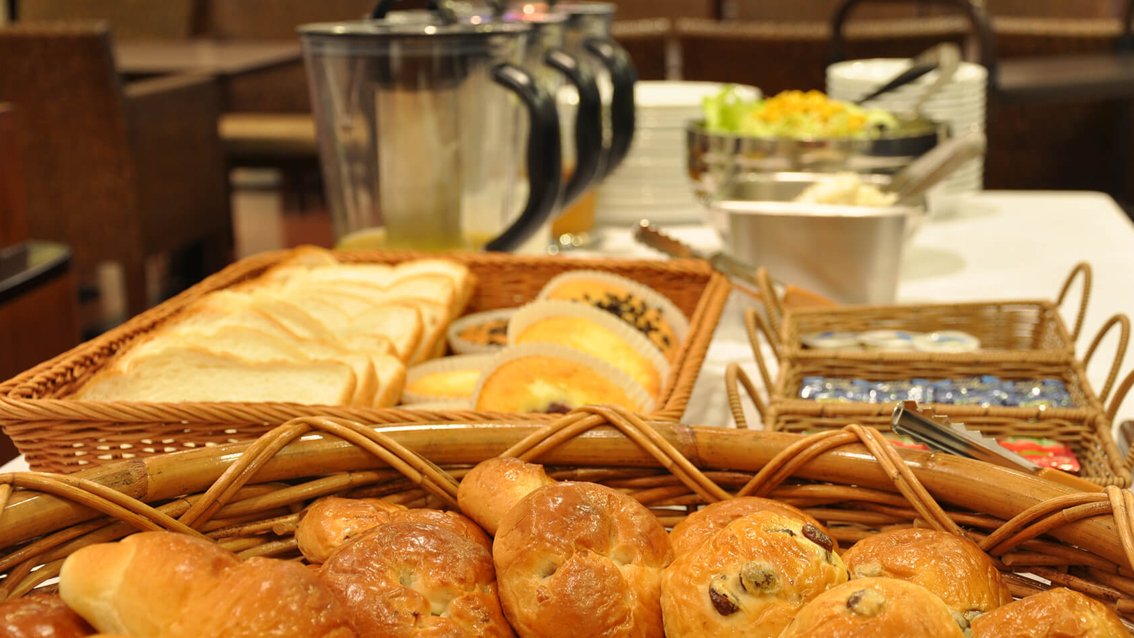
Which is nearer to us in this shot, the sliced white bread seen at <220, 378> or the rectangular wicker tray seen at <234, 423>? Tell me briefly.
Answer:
The rectangular wicker tray, it seems.
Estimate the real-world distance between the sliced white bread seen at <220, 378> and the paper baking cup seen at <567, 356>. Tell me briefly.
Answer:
Looks like 17.2 cm.
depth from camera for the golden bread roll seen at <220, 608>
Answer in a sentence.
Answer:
The golden bread roll seen at <220, 608> sits about 50.6 cm away.
